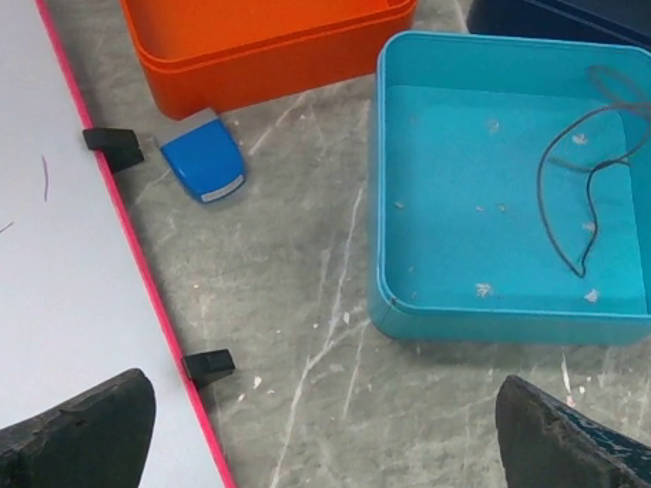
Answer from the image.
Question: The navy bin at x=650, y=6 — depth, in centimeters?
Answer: ~47.3 cm

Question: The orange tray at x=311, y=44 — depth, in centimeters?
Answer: ~38.5 cm

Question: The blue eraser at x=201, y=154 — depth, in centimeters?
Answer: ~38.6 cm

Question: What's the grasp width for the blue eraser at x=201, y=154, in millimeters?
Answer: ~43 mm

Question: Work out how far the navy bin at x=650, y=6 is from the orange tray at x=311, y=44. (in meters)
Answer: ~0.281 m

